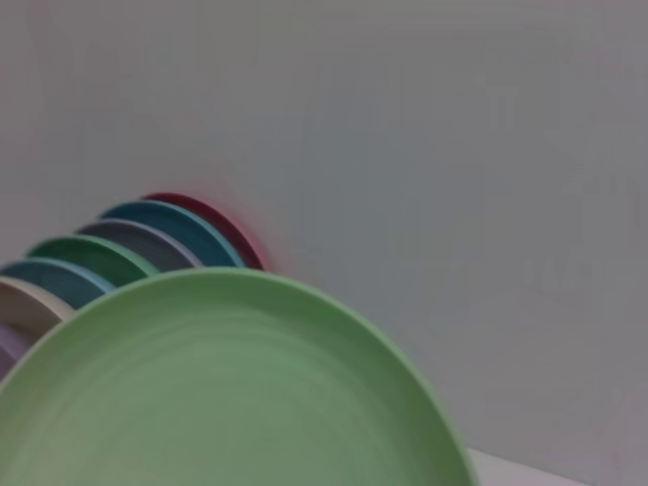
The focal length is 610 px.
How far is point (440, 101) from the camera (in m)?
0.389
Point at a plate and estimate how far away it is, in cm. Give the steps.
Location: (204, 240)
Opposite edges: (123, 204), (240, 257)
Apparent size = sqrt((240 - 123)^2 + (257 - 204)^2) = 128 px
Physical size: about 10.8 cm
Distance from the camera = focal length * physical size / apparent size = 610 * 10.8 / 128 = 51.5 cm
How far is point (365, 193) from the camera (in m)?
0.442
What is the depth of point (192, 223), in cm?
47.1
